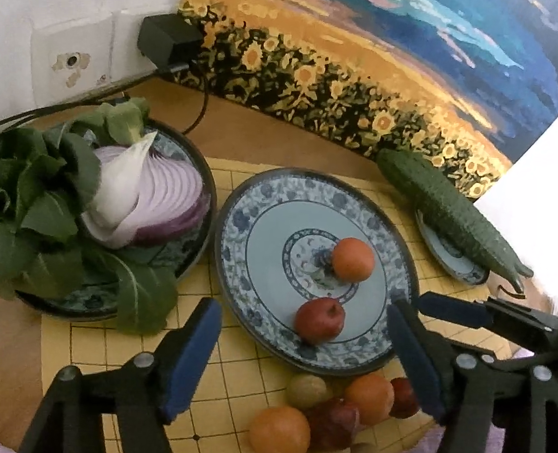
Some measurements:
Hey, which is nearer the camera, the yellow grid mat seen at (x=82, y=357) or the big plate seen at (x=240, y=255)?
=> yellow grid mat
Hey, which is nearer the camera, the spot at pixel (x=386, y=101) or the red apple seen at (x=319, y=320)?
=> red apple seen at (x=319, y=320)
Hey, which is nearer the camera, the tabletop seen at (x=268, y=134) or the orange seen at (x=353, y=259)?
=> orange
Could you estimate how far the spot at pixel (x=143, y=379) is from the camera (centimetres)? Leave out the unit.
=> 6.6
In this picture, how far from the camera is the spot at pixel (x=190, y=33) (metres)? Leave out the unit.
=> 0.224
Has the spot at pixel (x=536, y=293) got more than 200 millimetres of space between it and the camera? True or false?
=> true
